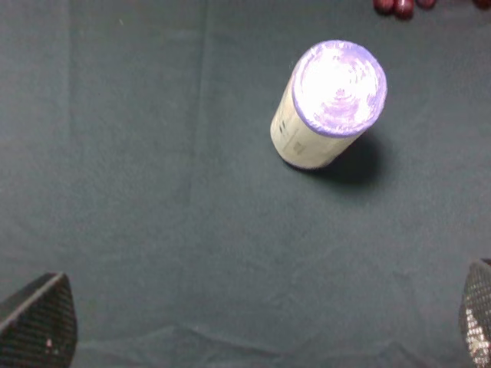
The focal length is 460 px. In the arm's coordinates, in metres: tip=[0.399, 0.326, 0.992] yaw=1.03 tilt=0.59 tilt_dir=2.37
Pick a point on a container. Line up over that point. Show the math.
Container: pixel (327, 106)
Going straight down, the gripper lands at: (204, 276)
Offset right in the picture ≈ 0.071 m
Offset up in the picture ≈ 0.109 m
Picture right, in the arm's axes = (cos(yaw), sin(yaw)) = (cos(1.03), sin(1.03)) = (0.515, 0.857)
Picture up, in the arm's axes = (-sin(yaw), cos(yaw)) = (-0.857, 0.515)
Move = offset right · picture right + offset up · picture up = 0.071 · (0.515, 0.857) + 0.109 · (-0.857, 0.515) = (-0.057, 0.117) m
Target = tip + move = (0.399, 0.326) + (-0.057, 0.117) = (0.342, 0.443) m
Distance to move = √((-0.057)² + 0.117²) = 0.130 m
Lined up before moving (within 0.02 m)? 0.130 ≥ 0.02, so no
